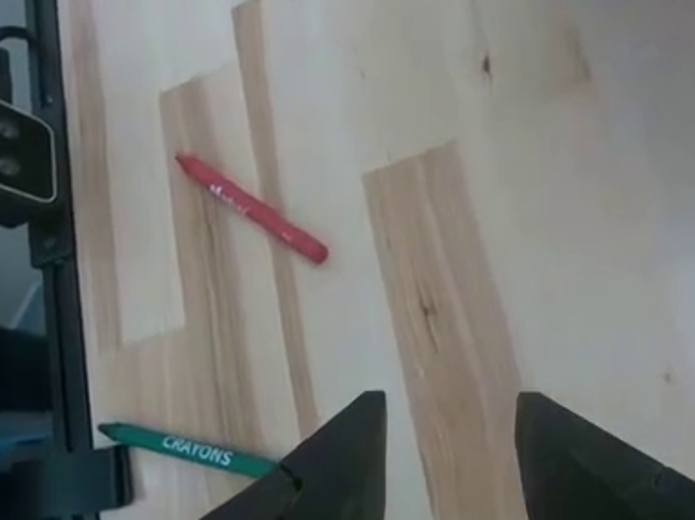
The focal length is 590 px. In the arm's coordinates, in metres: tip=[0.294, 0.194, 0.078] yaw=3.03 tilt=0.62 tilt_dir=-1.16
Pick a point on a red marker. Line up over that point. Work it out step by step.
Red marker: at (251, 208)
Where the gripper would land: (521, 415)
Error right in the picture ≈ -0.104 m
Error up in the picture ≈ 0.082 m
Picture right, in the arm's axes = (cos(yaw), sin(yaw)) = (cos(3.03), sin(3.03)) = (-0.994, 0.111)
Picture up, in the arm's axes = (-sin(yaw), cos(yaw)) = (-0.111, -0.994)
Move = error right × picture right + error up × picture up = -0.104 × (-0.994, 0.111) + 0.082 × (-0.111, -0.994) = (0.094, -0.093) m
Goal = tip + move = (0.294, 0.194) + (0.094, -0.093) = (0.388, 0.101) m
Distance to move = √(0.094² + (-0.093)²) = 0.132 m
Lined up before the move (within 0.02 m)? 0.132 ≥ 0.02, so no
